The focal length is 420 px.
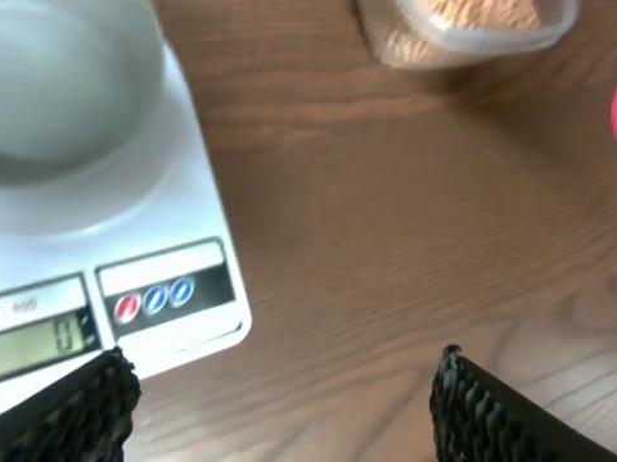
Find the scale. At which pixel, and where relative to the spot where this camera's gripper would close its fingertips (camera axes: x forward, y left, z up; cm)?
(188, 193), offset (13.3, 6.1, 5.5)

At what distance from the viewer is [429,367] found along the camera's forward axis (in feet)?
0.99

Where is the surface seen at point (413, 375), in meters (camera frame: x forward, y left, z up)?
(0.294, -0.072, -0.101)

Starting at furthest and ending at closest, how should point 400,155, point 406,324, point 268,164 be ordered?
1. point 400,155
2. point 406,324
3. point 268,164

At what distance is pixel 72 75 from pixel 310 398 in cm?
22.6

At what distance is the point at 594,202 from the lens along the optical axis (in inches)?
15.96

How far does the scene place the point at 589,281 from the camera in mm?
383

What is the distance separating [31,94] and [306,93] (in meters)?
0.17

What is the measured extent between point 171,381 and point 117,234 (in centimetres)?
8.8

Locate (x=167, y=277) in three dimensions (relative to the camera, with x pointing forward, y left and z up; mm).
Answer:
(220, 76, -25)

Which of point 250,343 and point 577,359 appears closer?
point 250,343

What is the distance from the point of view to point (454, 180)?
13.39 inches

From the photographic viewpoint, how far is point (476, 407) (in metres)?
0.08

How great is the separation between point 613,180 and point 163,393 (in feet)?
1.48

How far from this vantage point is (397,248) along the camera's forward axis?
0.31m

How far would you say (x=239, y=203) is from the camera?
0.867 ft

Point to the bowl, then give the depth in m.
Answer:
(16,77), 0.188 m

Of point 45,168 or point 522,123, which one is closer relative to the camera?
point 45,168

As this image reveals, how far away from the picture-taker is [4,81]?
0.608 feet
